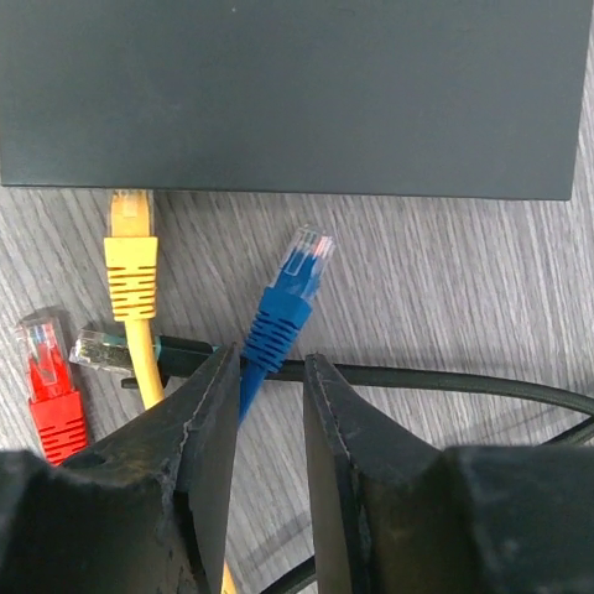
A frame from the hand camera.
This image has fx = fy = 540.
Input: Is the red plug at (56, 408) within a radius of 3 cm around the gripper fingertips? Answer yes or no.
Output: no
